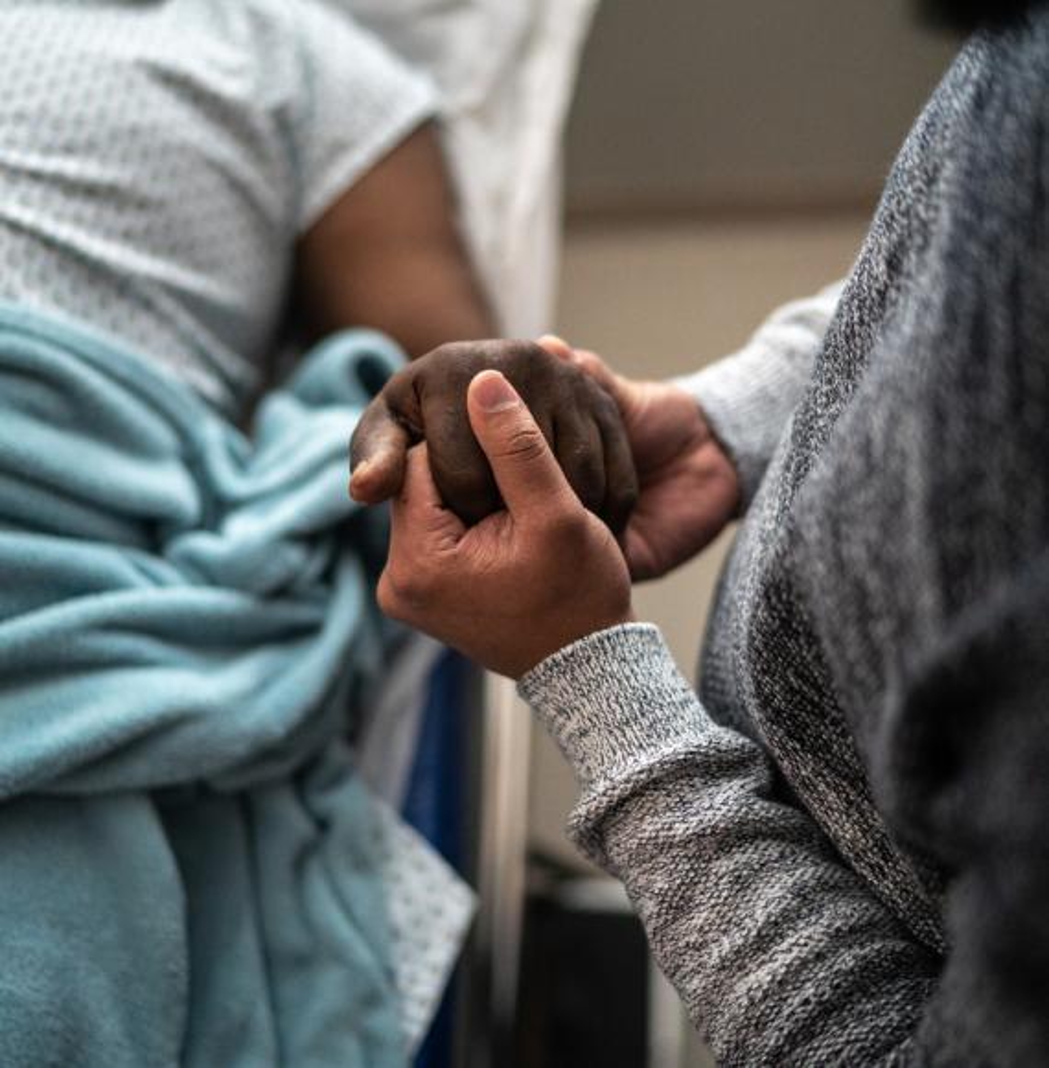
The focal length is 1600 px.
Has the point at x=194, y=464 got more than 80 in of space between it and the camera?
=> No.
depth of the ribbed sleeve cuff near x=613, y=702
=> Its depth is about 73.3 cm.
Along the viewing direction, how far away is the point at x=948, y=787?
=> 56.8 cm.
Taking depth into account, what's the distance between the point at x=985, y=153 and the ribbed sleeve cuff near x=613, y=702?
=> Just about 28.7 cm.
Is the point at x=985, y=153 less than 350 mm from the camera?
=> No.
